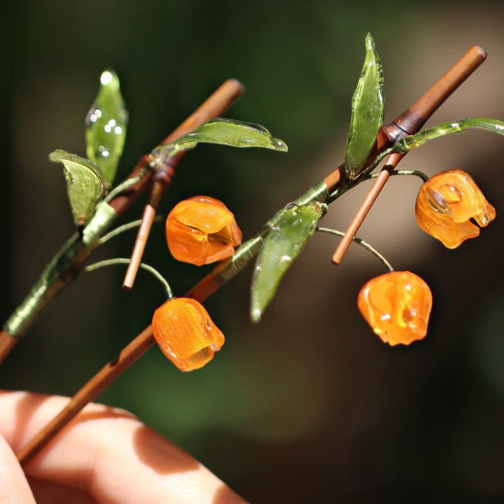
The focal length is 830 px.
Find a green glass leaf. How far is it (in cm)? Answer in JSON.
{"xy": [365, 111], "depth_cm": 12.5}
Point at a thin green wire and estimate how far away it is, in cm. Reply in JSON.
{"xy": [127, 262], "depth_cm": 13.5}
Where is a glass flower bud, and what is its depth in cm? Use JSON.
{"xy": [452, 207], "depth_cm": 11.9}
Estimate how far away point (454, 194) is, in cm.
11.9
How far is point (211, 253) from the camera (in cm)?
13.0
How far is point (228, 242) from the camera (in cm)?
13.1
